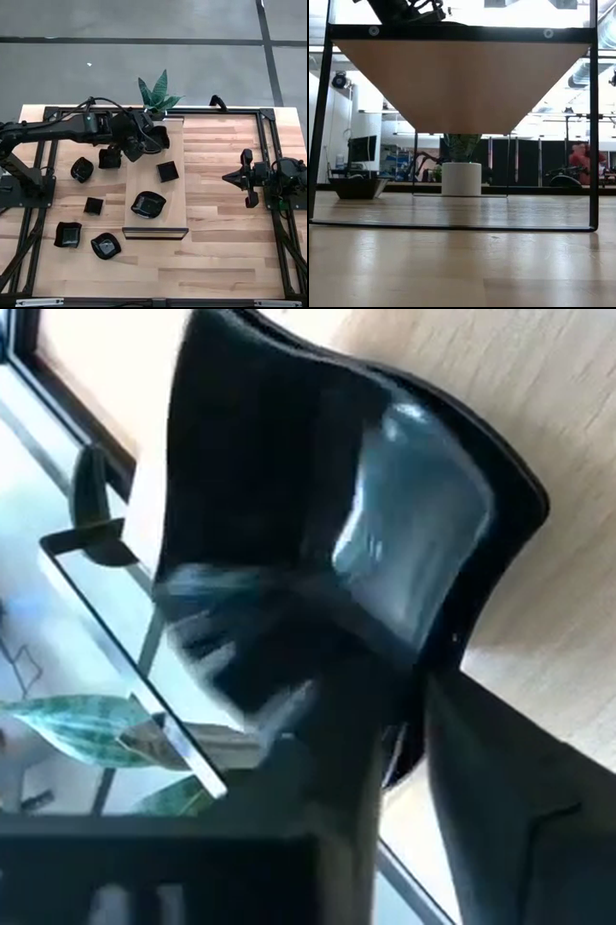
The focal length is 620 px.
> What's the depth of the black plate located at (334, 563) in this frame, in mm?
about 148 mm
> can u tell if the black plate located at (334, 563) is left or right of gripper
left
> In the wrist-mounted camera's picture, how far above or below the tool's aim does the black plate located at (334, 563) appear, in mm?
up by 10 mm
